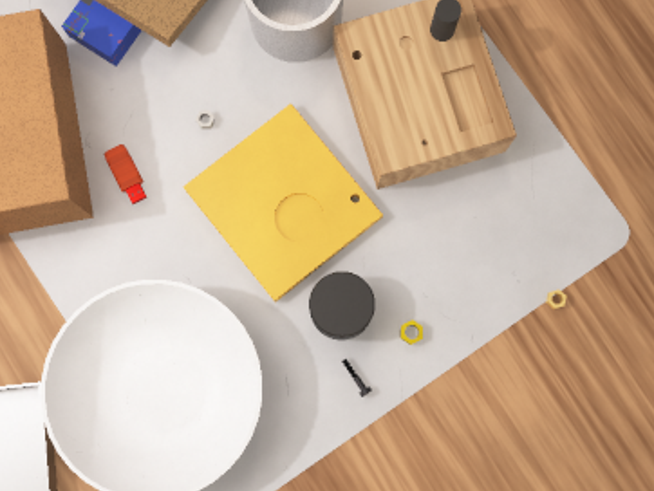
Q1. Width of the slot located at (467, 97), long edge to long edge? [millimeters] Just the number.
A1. 26

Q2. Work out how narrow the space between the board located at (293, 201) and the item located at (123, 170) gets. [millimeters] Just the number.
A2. 29

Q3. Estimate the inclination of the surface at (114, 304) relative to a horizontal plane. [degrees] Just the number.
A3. 58

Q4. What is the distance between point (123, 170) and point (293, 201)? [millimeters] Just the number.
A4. 132

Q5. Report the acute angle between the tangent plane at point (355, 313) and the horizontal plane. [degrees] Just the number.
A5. 0

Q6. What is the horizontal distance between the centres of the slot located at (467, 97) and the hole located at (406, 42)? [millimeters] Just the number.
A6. 61

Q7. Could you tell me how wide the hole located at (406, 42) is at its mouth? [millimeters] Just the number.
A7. 11

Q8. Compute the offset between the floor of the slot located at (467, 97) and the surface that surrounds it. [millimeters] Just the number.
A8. 6

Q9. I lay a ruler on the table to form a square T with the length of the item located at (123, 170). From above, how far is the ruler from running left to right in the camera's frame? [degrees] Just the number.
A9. 27

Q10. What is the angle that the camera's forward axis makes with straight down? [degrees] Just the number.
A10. 10

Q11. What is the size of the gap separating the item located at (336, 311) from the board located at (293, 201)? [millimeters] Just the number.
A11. 11

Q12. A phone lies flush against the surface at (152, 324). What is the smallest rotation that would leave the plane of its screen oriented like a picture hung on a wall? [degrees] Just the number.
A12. 54

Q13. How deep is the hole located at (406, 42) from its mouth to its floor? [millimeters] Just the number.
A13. 3

